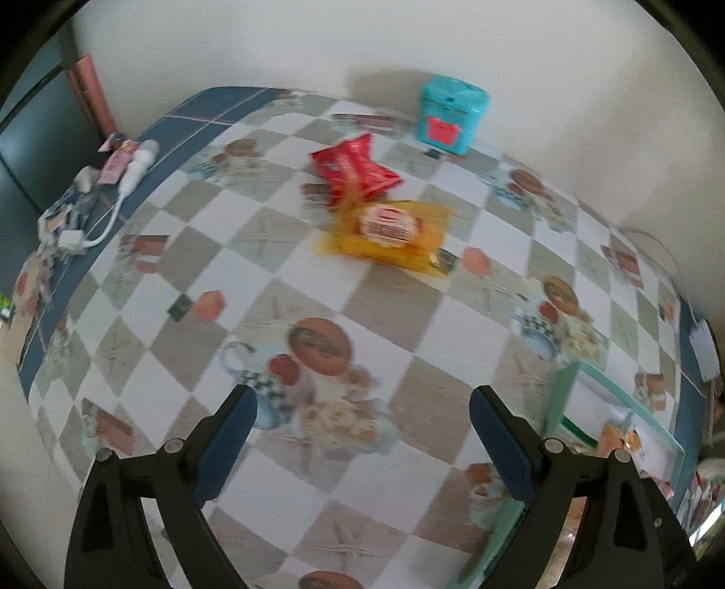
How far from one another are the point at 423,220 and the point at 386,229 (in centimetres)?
3.1

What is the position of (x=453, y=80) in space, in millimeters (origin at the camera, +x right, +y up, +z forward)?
(118, 298, 251)

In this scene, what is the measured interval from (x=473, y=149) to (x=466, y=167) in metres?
0.06

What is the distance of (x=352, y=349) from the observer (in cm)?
20.9

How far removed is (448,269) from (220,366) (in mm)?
211

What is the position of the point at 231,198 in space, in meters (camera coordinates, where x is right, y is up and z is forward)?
(-0.144, 0.126, 0.268)

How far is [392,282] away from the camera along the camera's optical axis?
233mm

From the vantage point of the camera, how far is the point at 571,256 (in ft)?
0.85

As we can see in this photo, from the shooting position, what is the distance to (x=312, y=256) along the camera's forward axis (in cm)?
24.0

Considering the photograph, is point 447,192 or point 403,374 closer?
point 403,374

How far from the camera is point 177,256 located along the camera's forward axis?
236mm

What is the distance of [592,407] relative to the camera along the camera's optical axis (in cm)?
18.7

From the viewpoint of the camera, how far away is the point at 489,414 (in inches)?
3.53

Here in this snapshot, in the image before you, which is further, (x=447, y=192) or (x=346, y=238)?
(x=447, y=192)

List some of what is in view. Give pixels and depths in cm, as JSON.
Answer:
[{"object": "teal tin", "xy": [453, 116], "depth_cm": 25.8}, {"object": "red packet", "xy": [356, 166], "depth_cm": 24.0}, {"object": "yellow packet", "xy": [390, 231], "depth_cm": 20.3}, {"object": "checked tablecloth", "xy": [385, 308], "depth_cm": 22.3}]

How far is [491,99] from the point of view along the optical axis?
270 millimetres

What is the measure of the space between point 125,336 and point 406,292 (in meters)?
0.27

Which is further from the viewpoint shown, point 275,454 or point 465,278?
point 465,278
